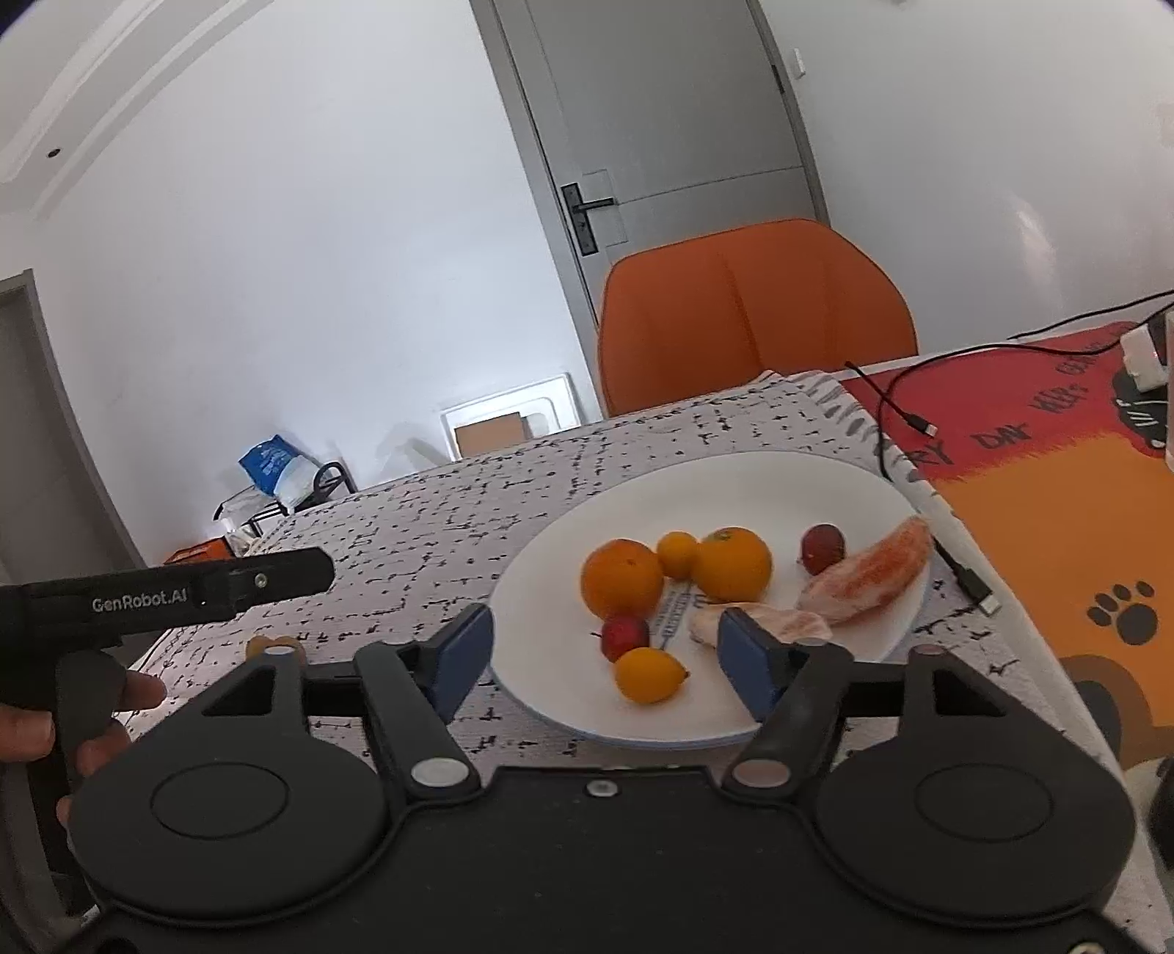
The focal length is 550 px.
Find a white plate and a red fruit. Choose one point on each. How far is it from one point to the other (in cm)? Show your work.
White plate: pixel (548, 660), depth ≈ 23.7 cm
Red fruit: pixel (621, 634), depth ≈ 23.3 cm
Gap in the image plane ≈ 3.6 cm
Depth gap = 23.7 - 23.3 = 0.4 cm
Distance = sqrt(gap in the image plane^2 + depth gap^2) = sqrt(3.6^2 + 0.4^2) = 3.6 cm
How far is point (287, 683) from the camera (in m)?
0.072
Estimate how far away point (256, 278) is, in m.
1.649
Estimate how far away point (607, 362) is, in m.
0.726
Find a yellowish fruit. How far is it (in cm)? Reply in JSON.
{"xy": [646, 674], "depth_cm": 20.7}
